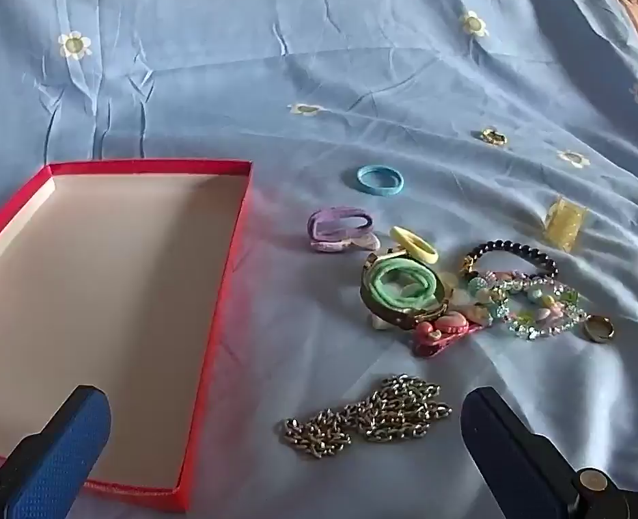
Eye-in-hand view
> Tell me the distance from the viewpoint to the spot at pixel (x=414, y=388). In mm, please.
205 millimetres.
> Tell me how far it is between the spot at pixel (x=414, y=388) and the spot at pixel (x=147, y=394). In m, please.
0.139 metres.
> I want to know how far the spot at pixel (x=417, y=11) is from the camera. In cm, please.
55.9 centimetres.
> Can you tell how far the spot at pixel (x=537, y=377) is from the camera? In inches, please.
8.1 inches.
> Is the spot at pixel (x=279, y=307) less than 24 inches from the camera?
Yes.
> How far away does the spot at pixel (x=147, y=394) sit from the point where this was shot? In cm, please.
20.1 centimetres.
